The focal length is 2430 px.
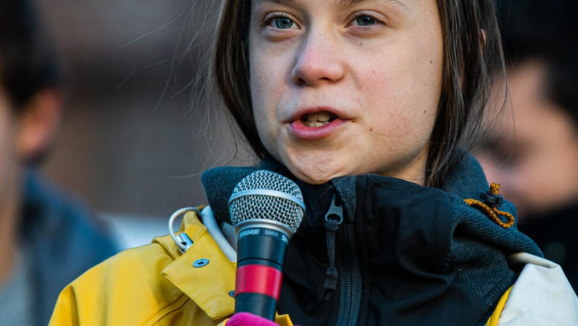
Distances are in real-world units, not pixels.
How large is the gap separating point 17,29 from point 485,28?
444 centimetres

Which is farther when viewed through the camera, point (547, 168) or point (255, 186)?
point (547, 168)

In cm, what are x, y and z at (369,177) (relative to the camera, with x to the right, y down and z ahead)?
(14, 2, 425)

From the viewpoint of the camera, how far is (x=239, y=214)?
397cm

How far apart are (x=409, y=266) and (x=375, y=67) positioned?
1.24 feet

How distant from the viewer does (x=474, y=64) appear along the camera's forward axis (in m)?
4.80

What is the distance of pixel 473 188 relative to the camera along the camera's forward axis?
463 cm

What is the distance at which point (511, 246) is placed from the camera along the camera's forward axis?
4435 millimetres

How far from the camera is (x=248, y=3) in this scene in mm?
4896

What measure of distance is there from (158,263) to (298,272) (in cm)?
36

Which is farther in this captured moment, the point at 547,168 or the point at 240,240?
the point at 547,168

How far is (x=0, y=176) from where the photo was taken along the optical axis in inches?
340

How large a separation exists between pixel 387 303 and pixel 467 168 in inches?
21.9

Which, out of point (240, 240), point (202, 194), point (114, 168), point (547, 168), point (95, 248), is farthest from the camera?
point (114, 168)

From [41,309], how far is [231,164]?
128 inches

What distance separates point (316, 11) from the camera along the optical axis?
4369 mm

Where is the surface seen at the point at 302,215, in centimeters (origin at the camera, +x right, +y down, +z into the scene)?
(2, 9, 411)

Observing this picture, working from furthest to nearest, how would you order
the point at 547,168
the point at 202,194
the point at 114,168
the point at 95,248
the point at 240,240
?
the point at 114,168 > the point at 202,194 > the point at 95,248 > the point at 547,168 > the point at 240,240

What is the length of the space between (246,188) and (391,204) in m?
0.32

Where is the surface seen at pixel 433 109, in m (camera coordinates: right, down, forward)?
(0.27, -0.10, 4.58)

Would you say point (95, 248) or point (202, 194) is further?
point (202, 194)

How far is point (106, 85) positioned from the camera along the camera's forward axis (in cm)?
1958

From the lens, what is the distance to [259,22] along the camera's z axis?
454 centimetres
